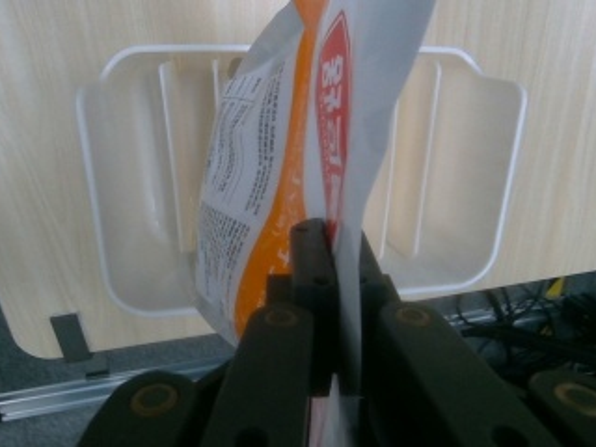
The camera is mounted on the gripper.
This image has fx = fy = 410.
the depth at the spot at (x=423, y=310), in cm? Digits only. 7.6
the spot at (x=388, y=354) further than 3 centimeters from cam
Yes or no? yes
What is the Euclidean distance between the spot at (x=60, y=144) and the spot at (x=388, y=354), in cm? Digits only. 27.7
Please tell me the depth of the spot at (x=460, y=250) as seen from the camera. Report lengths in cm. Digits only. 27.7
